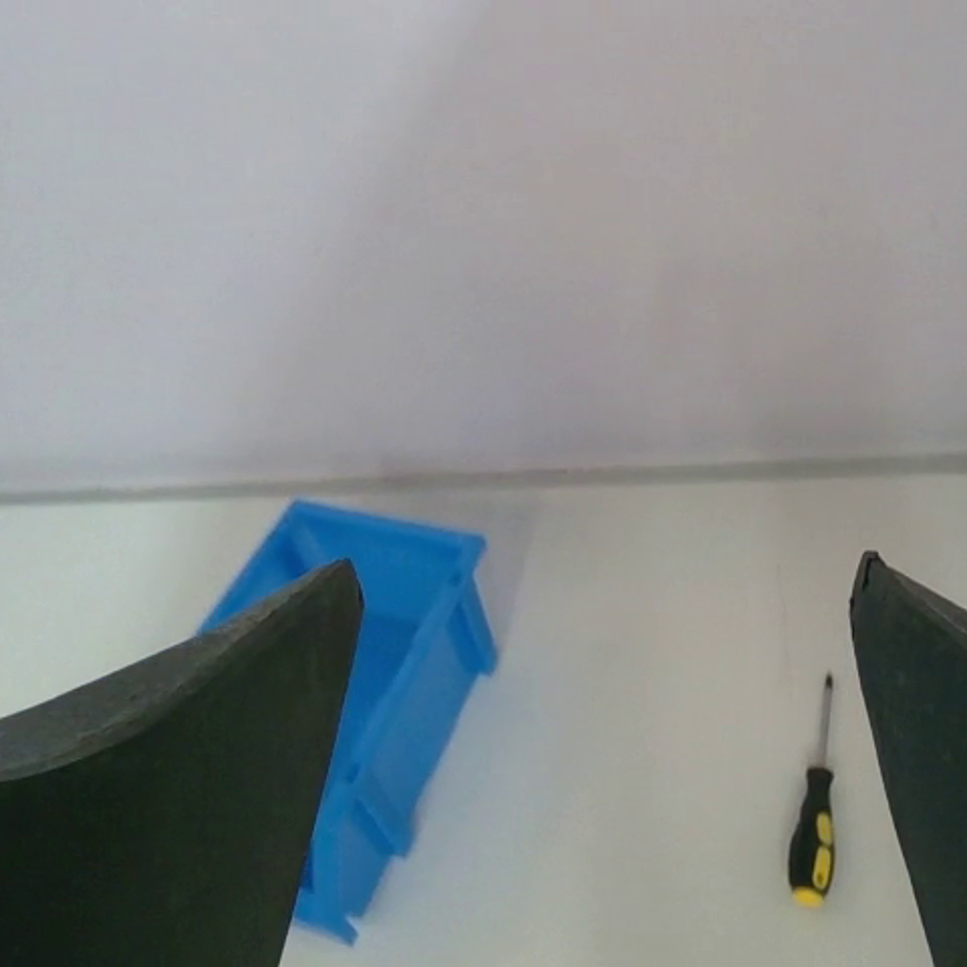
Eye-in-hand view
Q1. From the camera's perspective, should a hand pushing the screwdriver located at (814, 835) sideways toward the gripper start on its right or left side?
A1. right

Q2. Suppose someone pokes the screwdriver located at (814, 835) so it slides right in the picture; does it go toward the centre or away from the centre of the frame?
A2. away from the centre

